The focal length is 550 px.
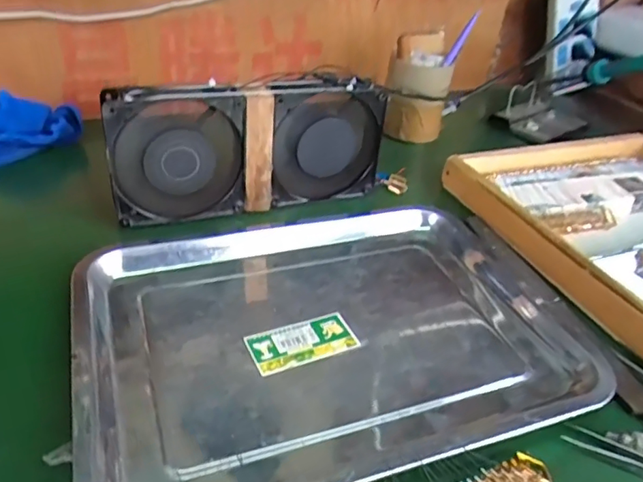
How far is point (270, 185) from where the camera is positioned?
0.541 m

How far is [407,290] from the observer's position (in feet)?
1.543

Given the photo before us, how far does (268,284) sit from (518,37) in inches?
28.16

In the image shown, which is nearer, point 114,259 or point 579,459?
point 579,459

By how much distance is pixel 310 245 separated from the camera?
51.4 cm

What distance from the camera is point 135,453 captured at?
0.322m

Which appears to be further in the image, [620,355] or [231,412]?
[620,355]

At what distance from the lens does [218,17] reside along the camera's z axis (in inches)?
27.85

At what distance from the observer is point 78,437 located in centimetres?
30.7

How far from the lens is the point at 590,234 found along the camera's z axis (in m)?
0.586

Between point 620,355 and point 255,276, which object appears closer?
point 620,355

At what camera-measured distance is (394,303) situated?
1.488 feet

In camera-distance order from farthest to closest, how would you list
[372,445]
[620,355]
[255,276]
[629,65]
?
1. [629,65]
2. [255,276]
3. [620,355]
4. [372,445]

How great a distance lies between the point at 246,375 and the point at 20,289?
0.214 metres

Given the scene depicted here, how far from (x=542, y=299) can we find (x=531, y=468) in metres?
0.161

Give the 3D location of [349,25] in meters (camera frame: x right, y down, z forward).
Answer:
(0.040, -0.312, 0.789)

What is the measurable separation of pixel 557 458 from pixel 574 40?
2.651 ft

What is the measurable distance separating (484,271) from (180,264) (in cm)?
26.9

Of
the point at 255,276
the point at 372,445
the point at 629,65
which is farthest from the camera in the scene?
the point at 629,65

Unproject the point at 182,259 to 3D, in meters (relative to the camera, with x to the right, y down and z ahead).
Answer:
(-0.120, 0.016, 0.473)

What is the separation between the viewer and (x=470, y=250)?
0.521m

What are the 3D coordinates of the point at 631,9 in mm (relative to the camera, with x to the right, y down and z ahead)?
(596, -445, 1050)

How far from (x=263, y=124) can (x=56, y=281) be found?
225mm
